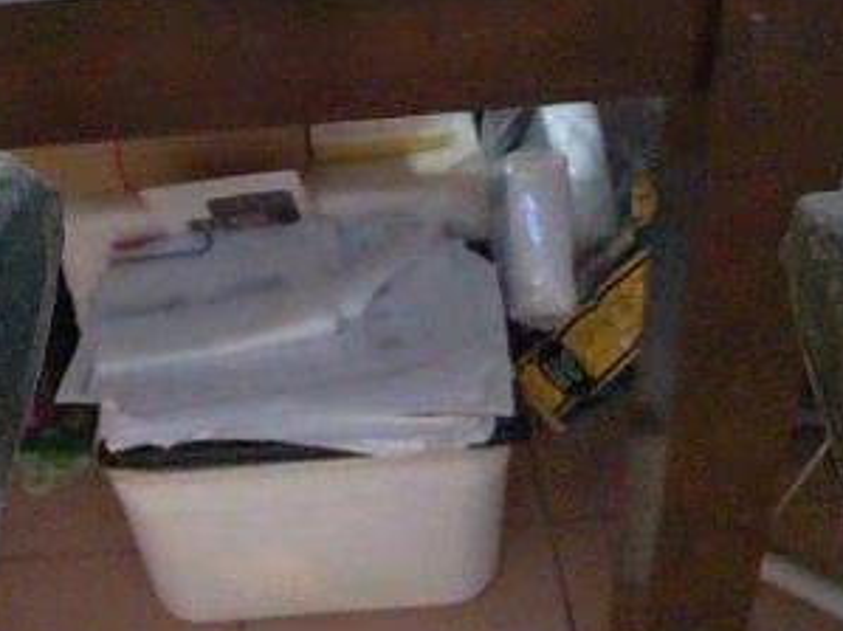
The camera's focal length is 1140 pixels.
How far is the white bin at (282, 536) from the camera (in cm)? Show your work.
Physical size ≈ 27.9 cm
Edges: (138, 546), (501, 523)
Size in pixels = √((501 - 138)² + (546 - 523)²) = 364 px
Depth = focal length · physical size / size in pixels = 1140 · 27.9 / 364 = 87.4 cm
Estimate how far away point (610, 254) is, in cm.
92.3
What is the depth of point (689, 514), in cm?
57.2
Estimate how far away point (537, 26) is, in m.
0.421
